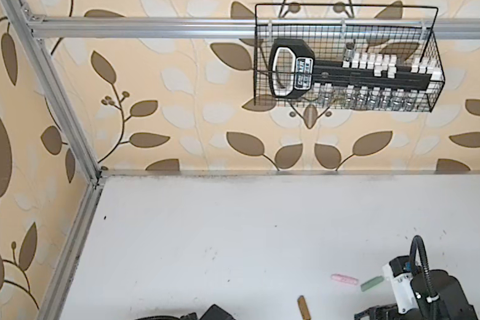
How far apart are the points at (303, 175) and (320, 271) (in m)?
0.33
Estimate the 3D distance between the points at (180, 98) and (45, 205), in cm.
39.7
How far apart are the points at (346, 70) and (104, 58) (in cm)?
54.4
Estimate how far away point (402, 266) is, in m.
0.75
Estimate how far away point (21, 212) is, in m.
0.95
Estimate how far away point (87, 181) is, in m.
1.25
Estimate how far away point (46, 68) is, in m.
1.00
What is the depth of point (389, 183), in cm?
121.4
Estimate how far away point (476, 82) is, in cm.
104.7
